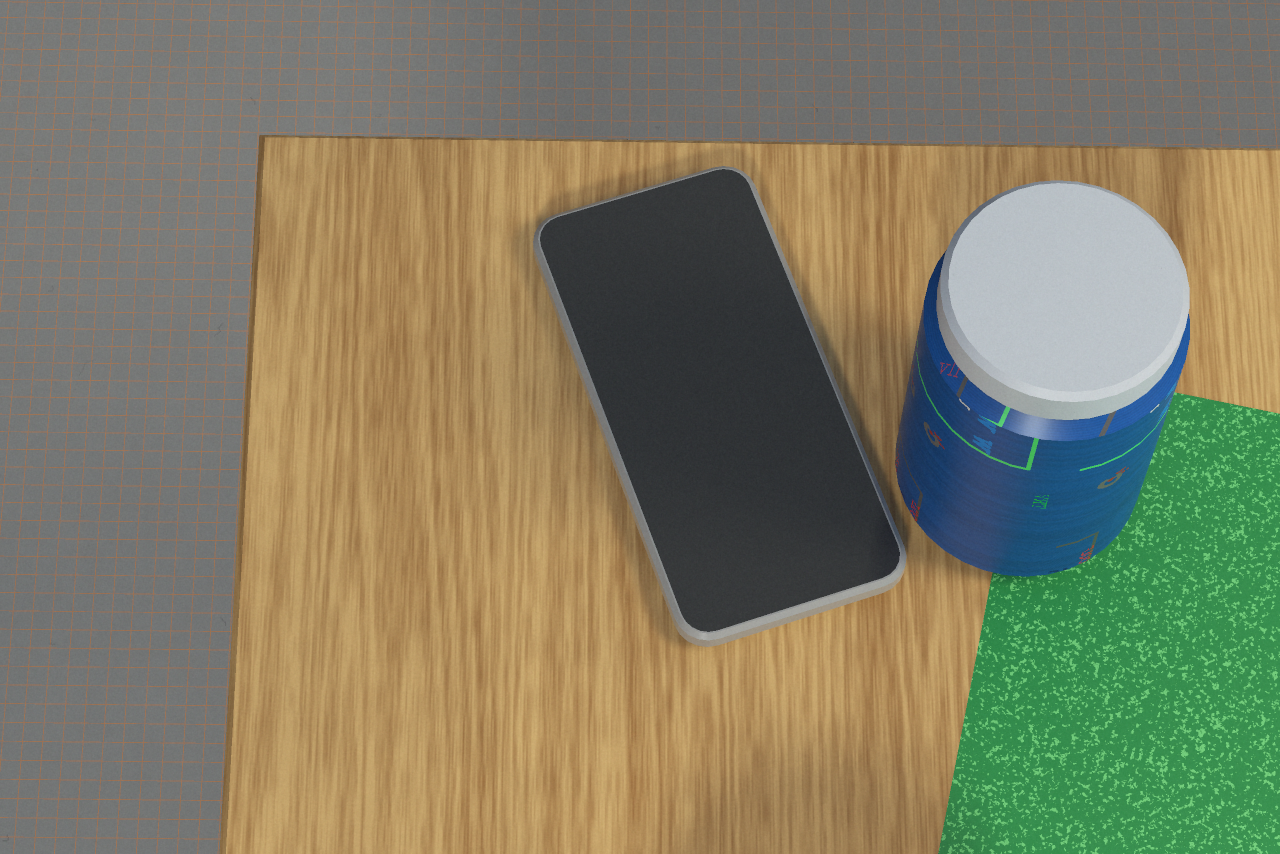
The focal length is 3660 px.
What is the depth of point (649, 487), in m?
1.070
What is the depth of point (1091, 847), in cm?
103.4
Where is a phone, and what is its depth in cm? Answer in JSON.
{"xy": [718, 406], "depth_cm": 108.2}
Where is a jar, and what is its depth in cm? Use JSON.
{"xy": [1041, 377], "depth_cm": 96.5}
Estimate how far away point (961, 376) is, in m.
0.984
